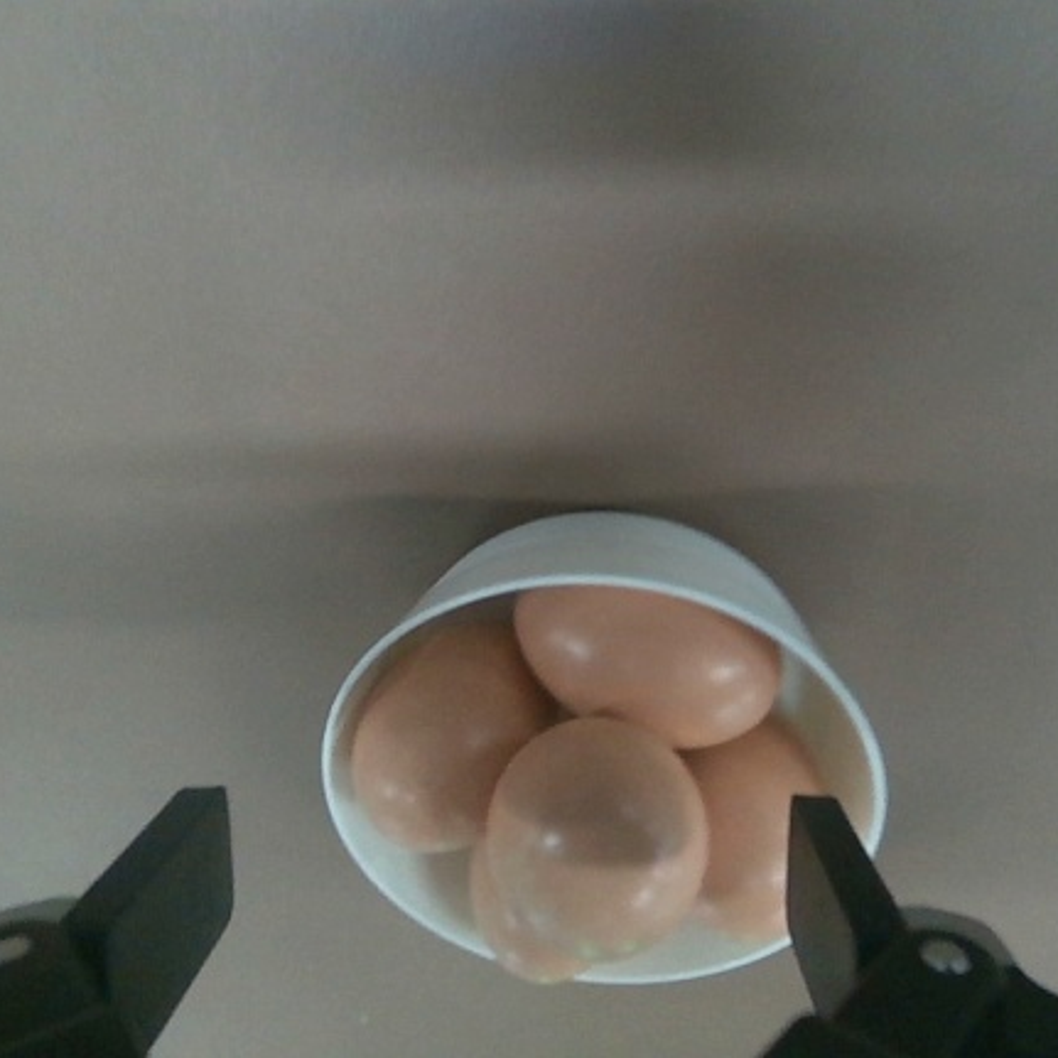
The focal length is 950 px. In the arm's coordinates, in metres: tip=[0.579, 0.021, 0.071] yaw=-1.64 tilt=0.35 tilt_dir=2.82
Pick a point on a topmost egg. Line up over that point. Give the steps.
Topmost egg: at (600, 826)
Going straight down, the gripper lands at: (541, 686)
Error right in the image ≈ 0.013 m
Error up in the image ≈ -0.017 m
Image right, in the arm's axes = (cos(yaw), sin(yaw)) = (cos(-1.64), sin(-1.64)) = (-0.069, -0.998)
Image up, in the arm's axes = (-sin(yaw), cos(yaw)) = (0.998, -0.069)
Move = error right * image right + error up * image up = 0.013 * (-0.069, -0.998) + (-0.017) * (0.998, -0.069) = (-0.018, -0.012) m
Goal = tip + move = (0.579, 0.021) + (-0.018, -0.012) = (0.561, 0.009) m
Distance to move = sqrt((-0.018)^2 + (-0.012)^2) = 0.022 m
Already lined up (within 0.02 m)? 0.022 >= 0.02, so no
